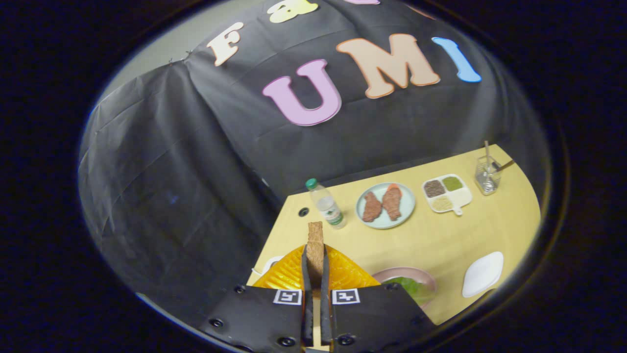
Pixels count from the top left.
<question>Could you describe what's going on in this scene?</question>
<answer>A wide fisheye view shows a gripper over a light yellow table set with food, dishes and a bottle. Behind the table hangs a dark cloth decorated with big colorful letters.</answer>
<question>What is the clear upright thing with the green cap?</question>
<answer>It is a plastic bottle with a label around it.</answer>
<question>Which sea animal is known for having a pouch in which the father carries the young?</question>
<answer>The seahorse</answer>
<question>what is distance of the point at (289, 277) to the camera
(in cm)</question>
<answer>Approx. 8.8 centimeters</answer>
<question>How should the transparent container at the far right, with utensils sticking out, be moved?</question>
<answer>Grip it gently around its sides and keep it upright so the utensils don't tip out.</answer>
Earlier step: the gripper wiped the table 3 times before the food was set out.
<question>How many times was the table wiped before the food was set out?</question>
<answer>3 times</answer>
